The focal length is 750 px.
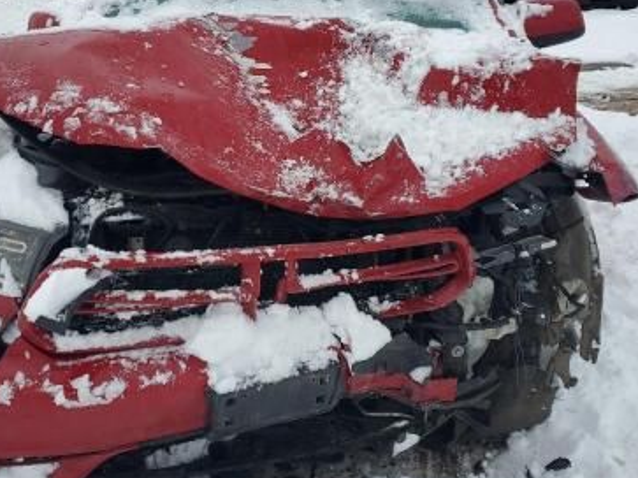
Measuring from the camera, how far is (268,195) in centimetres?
171

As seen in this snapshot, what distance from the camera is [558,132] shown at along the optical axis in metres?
2.10

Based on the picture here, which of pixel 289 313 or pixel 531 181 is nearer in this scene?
pixel 289 313

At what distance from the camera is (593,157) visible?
2.17 metres

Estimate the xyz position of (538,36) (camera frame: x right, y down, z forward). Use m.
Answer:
(0.87, -0.81, 3.02)

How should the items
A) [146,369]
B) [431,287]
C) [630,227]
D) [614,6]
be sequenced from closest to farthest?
[146,369]
[431,287]
[630,227]
[614,6]

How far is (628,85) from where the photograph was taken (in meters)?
7.80

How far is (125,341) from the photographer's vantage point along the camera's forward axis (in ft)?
5.63

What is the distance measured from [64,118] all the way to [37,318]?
48 cm

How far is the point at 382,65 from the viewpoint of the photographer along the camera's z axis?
2051mm

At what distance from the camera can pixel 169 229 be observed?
1.90 meters

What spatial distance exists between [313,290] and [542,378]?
85 centimetres

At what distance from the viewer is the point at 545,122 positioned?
2114 millimetres

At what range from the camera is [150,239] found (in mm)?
1902

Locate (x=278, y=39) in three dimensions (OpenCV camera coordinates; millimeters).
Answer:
(-110, -541, 2003)

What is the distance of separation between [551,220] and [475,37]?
1.95 ft

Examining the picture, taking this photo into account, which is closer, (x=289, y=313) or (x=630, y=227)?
(x=289, y=313)

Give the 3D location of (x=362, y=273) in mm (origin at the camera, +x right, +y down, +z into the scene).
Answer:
(104, 82, 1818)

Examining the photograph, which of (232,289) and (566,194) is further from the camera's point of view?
(566,194)

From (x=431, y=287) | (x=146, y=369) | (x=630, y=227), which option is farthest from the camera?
(x=630, y=227)

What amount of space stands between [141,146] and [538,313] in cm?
122

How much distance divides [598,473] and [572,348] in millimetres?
359

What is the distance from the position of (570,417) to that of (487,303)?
0.61m
